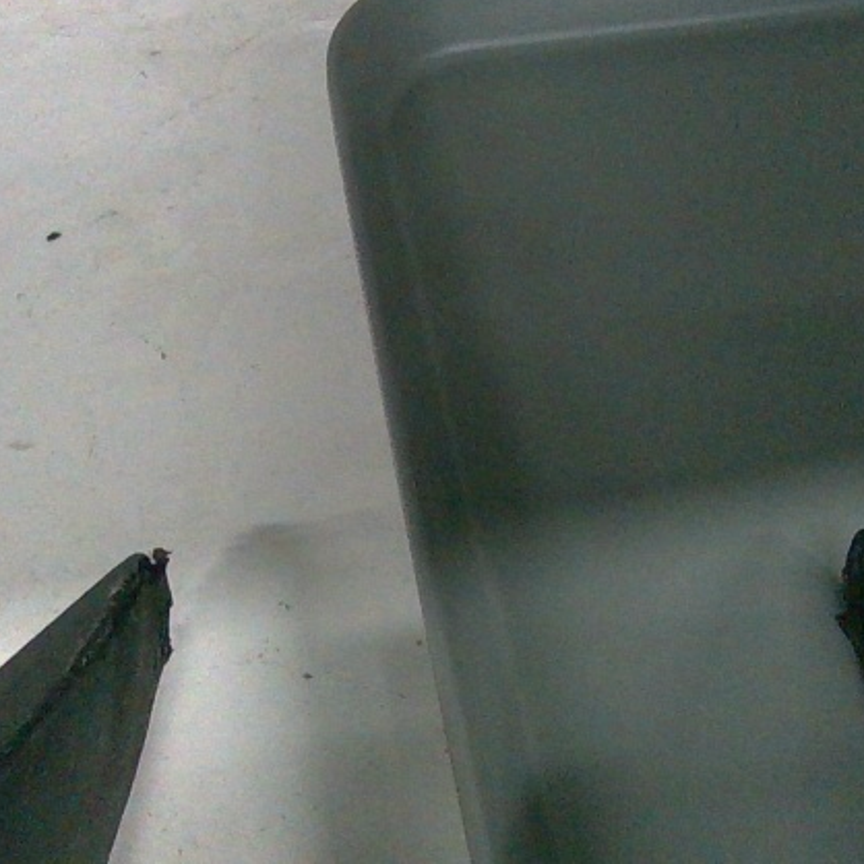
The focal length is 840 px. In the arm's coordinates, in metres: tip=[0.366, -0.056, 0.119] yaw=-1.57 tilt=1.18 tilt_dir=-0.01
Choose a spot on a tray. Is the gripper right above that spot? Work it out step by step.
Tray: at (741, 286)
Going straight down, the gripper lands at: (499, 591)
Gap right in the picture ≈ 0.043 m
Gap up in the picture ≈ 0.052 m
Picture right, in the arm's axes = (cos(yaw), sin(yaw)) = (cos(-1.57), sin(-1.57)) = (0.001, -1.000)
Picture up, in the arm's axes = (-sin(yaw), cos(yaw)) = (1.000, 0.001)
Move = gap right · picture right + gap up · picture up = 0.043 · (0.001, -1.000) + 0.052 · (1.000, 0.001) = (0.052, -0.043) m
New position = tip + move = (0.366, -0.056) + (0.052, -0.043) = (0.418, -0.099) m
Distance to move = √(0.052² + (-0.043)²) = 0.067 m
Lined up (within 0.02 m)? 0.067 ≥ 0.02, so no
